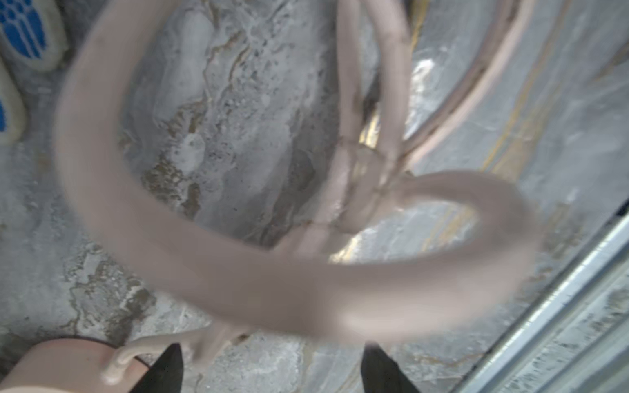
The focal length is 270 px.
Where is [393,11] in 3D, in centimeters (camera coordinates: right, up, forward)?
(2.3, 5.3, 9.1)

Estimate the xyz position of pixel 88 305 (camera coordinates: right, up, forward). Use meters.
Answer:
(-0.131, -0.059, 0.140)

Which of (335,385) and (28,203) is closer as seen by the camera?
(28,203)

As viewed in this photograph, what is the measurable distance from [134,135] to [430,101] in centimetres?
11.6

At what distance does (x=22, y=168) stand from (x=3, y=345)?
0.13m

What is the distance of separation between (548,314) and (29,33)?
0.826 feet

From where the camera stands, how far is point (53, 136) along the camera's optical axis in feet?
0.34

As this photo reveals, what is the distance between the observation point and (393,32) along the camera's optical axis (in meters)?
0.09

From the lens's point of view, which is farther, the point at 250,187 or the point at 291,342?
the point at 291,342

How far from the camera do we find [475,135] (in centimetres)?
11.6

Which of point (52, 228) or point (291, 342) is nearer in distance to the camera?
point (52, 228)

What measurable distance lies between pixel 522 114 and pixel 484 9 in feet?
0.13

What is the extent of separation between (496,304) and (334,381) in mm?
101

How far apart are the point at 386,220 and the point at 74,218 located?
0.489 feet

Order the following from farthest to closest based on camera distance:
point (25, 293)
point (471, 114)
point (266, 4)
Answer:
1. point (25, 293)
2. point (471, 114)
3. point (266, 4)

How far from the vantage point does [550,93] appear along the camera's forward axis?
0.11 m

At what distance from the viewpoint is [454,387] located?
0.18 metres

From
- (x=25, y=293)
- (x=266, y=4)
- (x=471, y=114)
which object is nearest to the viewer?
(x=266, y=4)

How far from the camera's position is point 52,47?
85 mm

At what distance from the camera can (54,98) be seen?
9.7cm

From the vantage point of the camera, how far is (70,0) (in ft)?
0.28

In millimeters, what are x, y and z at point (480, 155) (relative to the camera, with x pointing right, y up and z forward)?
(64, 15, 120)

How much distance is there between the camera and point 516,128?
0.381 ft
